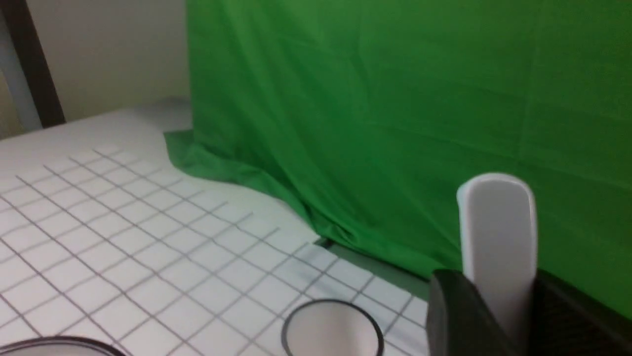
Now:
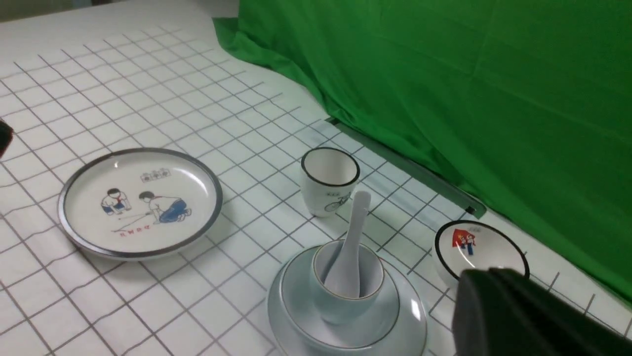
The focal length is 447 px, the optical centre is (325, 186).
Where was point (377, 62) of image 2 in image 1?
[374, 157]
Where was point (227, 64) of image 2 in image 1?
[179, 185]
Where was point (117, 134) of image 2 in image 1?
[1, 317]
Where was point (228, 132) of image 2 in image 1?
[174, 284]
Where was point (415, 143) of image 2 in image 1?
[446, 261]
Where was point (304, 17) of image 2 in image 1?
[271, 114]
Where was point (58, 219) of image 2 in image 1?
out of view
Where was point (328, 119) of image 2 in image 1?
[318, 242]
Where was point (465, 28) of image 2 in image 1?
[494, 95]
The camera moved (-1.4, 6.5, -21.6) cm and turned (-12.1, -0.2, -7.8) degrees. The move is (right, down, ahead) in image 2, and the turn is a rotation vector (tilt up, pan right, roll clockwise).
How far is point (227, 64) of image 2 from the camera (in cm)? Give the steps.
In image 1: (179, 185)
Lens distortion: small
Without the rotation = (179, 185) rotated by (12.1, 0.2, 7.8) degrees = (185, 69)
Parallax in x = 185 − 227 = -42 px
Pixels from centre = 185 − 325 = -140 px
Depth = (focal length × move right − pixels from centre × move ahead) ÷ parallax = (447 × (-1.4) − (-140) × (-21.6)) ÷ (-42) = (-625.8 − 3024) ÷ (-42) = -3649.8 ÷ (-42) = 86.9 cm
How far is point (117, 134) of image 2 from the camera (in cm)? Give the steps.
In image 1: (1, 317)
Lens distortion: small
Without the rotation = (1, 317) rotated by (12.1, 0.2, 7.8) degrees = (4, 176)
Parallax in x = 4 − 117 = -113 px
Pixels from centre = 4 − 325 = -321 px
Depth = (focal length × move right − pixels from centre × move ahead) ÷ parallax = (447 × (-1.4) − (-321) × (-21.6)) ÷ (-113) = (-625.8 − 6933.6) ÷ (-113) = -7559.4 ÷ (-113) = 66.9 cm
